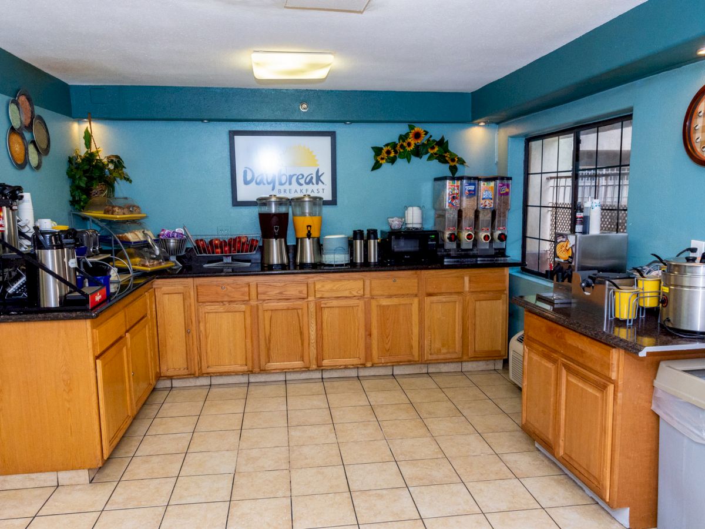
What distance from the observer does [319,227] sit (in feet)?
14.3

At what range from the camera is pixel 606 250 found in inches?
114

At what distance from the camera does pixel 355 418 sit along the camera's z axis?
3.43 meters

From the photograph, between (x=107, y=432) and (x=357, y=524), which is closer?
(x=357, y=524)

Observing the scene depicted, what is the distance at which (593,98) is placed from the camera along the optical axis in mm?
3408

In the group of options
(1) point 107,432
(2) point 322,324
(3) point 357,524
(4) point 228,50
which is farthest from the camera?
(2) point 322,324

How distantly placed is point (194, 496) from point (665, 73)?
3.27 meters

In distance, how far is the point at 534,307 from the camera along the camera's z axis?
279 centimetres

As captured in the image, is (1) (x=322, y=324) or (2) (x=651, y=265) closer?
(2) (x=651, y=265)

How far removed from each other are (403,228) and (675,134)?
2295 millimetres

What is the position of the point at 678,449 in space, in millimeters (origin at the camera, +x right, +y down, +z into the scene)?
(1257, 712, 2012)

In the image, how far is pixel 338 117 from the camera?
440 cm

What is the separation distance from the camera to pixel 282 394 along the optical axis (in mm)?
3881

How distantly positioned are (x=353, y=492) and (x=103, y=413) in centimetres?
133

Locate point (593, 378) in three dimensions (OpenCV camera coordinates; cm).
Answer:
(107, 51, 232)

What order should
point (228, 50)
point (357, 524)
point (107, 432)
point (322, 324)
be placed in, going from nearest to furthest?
point (357, 524)
point (107, 432)
point (228, 50)
point (322, 324)

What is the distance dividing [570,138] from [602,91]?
602 millimetres

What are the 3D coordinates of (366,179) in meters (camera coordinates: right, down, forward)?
(0.12, -0.76, 4.69)

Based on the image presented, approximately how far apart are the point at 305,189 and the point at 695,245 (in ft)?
9.71

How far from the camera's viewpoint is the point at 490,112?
167 inches

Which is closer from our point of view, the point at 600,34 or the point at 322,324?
the point at 600,34

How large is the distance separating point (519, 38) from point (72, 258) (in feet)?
9.02

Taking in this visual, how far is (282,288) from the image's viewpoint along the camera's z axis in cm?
403
